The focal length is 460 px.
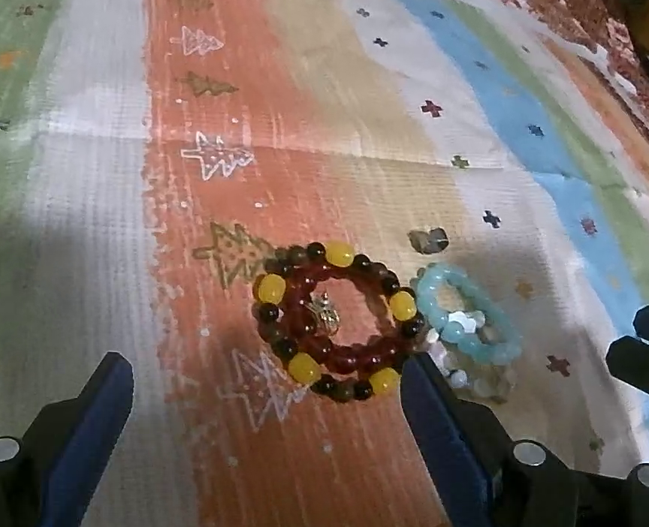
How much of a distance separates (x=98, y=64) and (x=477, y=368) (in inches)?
11.95

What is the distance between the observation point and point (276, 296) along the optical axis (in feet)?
0.706

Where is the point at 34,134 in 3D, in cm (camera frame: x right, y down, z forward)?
(-15.9, -7.1, 21.2)

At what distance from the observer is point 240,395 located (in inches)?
7.25

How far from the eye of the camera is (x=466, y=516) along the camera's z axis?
0.073m

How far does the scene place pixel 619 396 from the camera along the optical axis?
271mm

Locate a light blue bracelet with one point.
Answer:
(431, 287)

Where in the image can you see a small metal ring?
(429,242)

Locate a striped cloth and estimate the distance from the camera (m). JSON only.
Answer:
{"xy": [108, 140], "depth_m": 0.231}

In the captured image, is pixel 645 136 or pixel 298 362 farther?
pixel 645 136

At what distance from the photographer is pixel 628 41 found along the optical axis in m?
0.912

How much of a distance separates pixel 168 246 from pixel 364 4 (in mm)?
409

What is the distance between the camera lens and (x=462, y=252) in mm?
289

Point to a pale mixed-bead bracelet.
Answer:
(476, 384)

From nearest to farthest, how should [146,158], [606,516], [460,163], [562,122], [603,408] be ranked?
[606,516] → [146,158] → [603,408] → [460,163] → [562,122]

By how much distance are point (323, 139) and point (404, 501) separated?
0.738 feet

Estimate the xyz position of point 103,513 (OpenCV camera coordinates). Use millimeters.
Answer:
(-76, 92, 135)

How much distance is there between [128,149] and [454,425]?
0.724 ft

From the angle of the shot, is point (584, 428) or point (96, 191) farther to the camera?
point (584, 428)

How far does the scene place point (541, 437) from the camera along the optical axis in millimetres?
231

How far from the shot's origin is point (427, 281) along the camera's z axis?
0.863 feet
